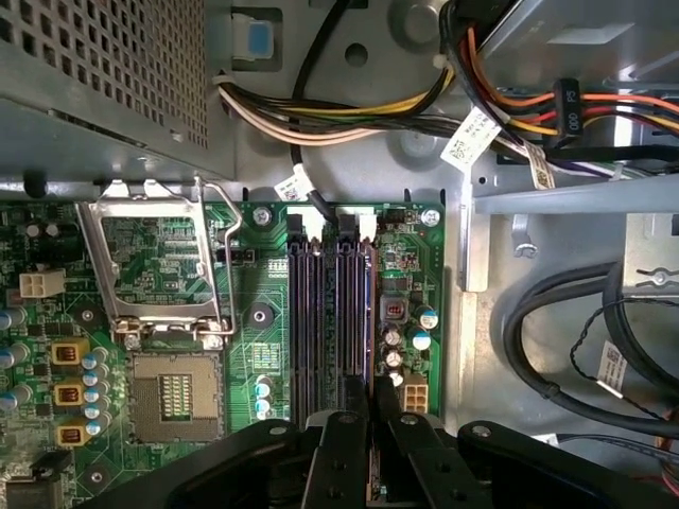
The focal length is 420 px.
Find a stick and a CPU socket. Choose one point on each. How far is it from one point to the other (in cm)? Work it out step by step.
Stick: at (372, 318), depth ≈ 16.7 cm
CPU socket: at (171, 393), depth ≈ 18.5 cm
Gap in the image plane ≈ 9.5 cm
Depth gap = 18.5 - 16.7 = 1.8 cm
Straight-line distance = √(gap in the image plane² + depth gap²) = √(9.5² + 1.8²) = 9.7 cm
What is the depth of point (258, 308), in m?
0.18
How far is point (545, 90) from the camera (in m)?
0.17
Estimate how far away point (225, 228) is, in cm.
17.2
